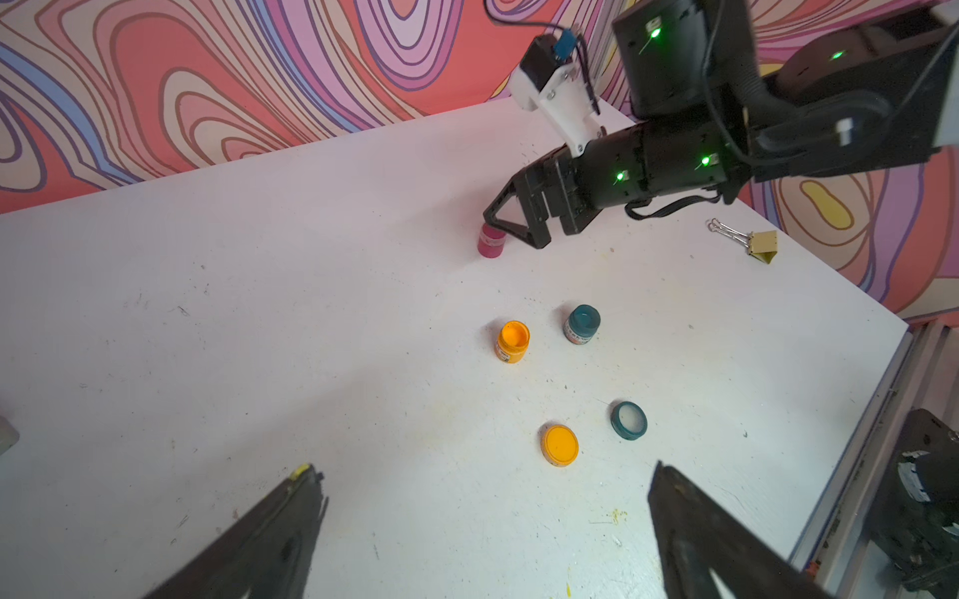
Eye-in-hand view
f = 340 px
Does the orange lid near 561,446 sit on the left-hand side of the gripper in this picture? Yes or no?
No.
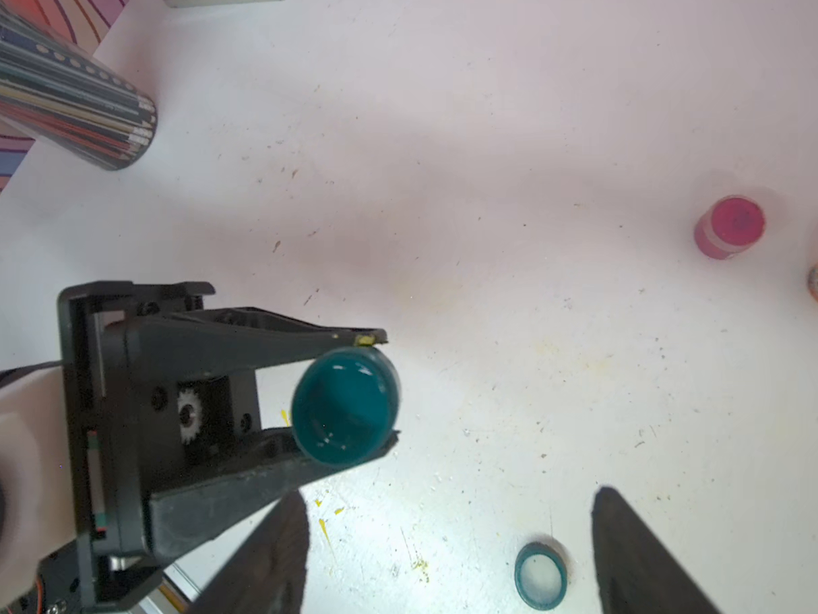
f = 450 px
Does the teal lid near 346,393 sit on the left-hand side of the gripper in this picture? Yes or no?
Yes.
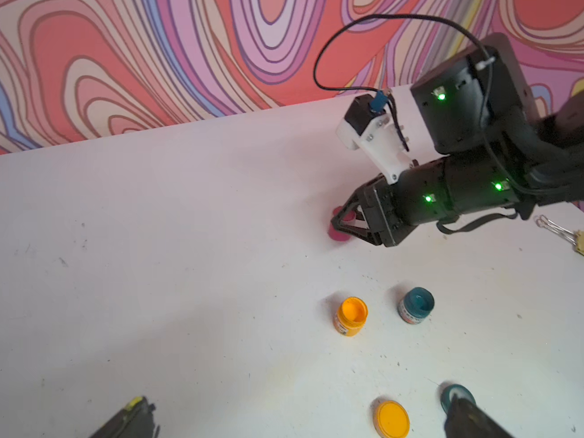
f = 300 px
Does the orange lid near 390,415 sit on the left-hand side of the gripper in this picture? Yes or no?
No.
